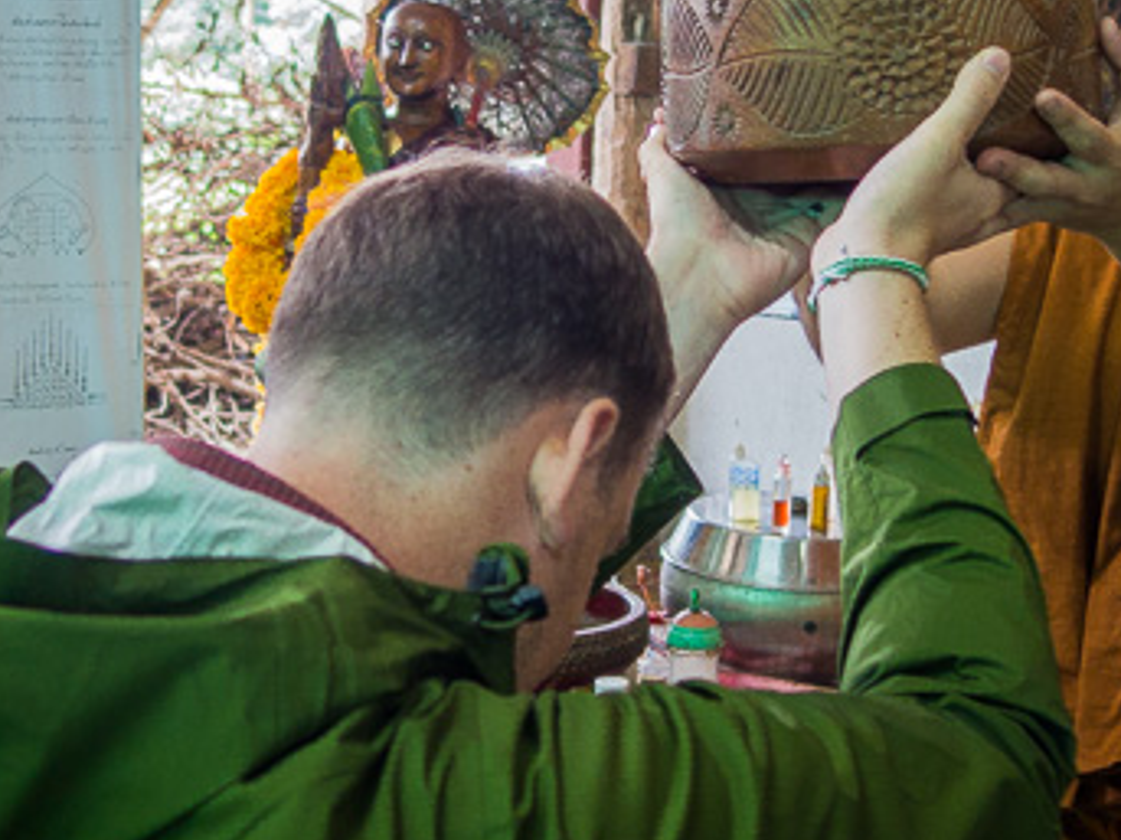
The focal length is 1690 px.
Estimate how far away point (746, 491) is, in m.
3.197
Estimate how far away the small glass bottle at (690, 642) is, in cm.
240.2
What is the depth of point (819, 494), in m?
3.117
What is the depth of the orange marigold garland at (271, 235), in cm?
323.8
